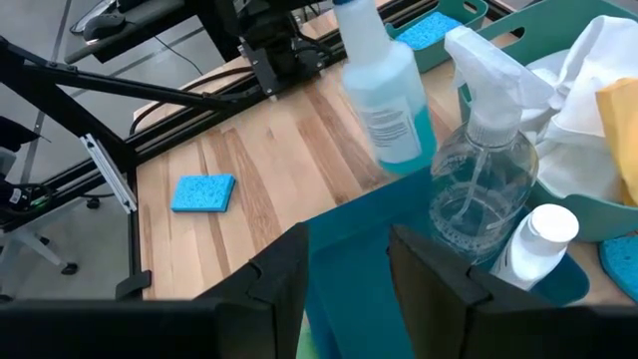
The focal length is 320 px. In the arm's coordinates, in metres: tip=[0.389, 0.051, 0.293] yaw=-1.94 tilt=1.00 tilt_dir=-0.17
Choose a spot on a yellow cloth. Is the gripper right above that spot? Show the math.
Yellow cloth: at (616, 98)
Spot straight below the gripper: (410, 351)
Offset right in the image: about 0.227 m
Offset up in the image: about 0.190 m
Image right, in the arm's axes = (cos(yaw), sin(yaw)) = (cos(-1.94), sin(-1.94)) = (-0.361, -0.933)
Image up, in the arm's axes = (-sin(yaw), cos(yaw)) = (0.933, -0.361)
Move = offset right * image right + offset up * image up = 0.227 * (-0.361, -0.933) + 0.190 * (0.933, -0.361) = (0.095, -0.280) m
New position = tip + move = (0.389, 0.051) + (0.095, -0.280) = (0.484, -0.229) m
Length of the move = sqrt(0.095^2 + (-0.280)^2) = 0.296 m
Lined up (within 0.02 m)? 0.296 >= 0.02, so no
